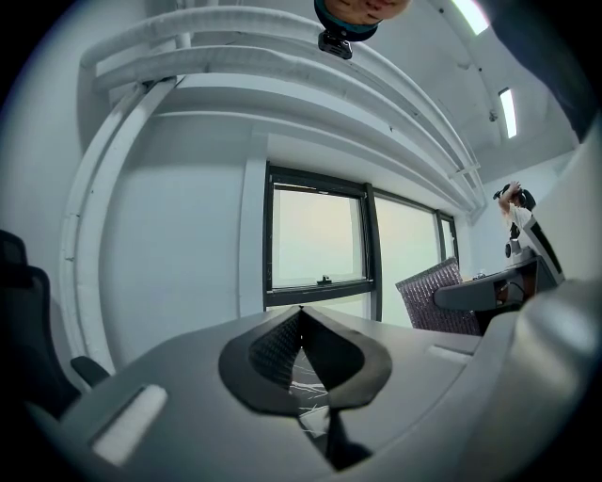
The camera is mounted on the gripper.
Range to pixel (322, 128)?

Estimated at 786 mm.

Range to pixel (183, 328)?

Estimated at 405 mm.

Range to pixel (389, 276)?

Estimated at 1197 mm.

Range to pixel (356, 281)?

Estimated at 1061 mm.

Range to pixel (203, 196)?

Estimated at 511 mm.

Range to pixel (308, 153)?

Estimated at 819 mm.

